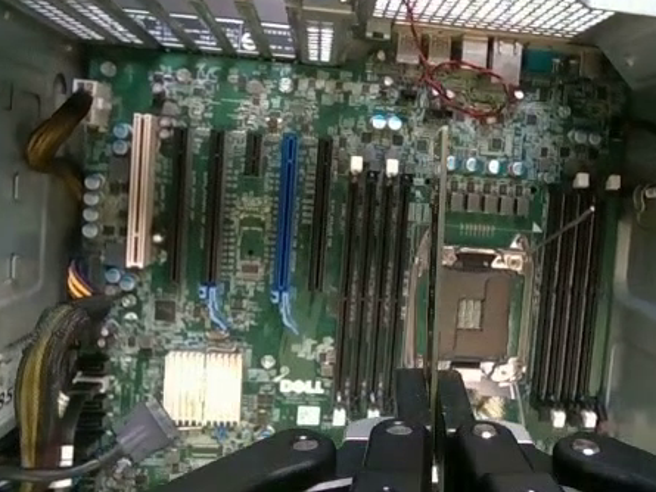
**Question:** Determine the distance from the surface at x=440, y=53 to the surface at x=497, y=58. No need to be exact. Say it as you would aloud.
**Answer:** three centimetres

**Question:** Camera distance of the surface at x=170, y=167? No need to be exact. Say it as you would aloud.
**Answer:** thirty-five centimetres

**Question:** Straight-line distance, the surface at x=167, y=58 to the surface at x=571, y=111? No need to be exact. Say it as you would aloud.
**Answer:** twenty-five centimetres

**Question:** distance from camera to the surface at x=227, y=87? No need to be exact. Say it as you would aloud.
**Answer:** thirty-five centimetres

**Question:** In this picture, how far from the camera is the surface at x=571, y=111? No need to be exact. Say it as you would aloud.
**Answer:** thirty-five centimetres

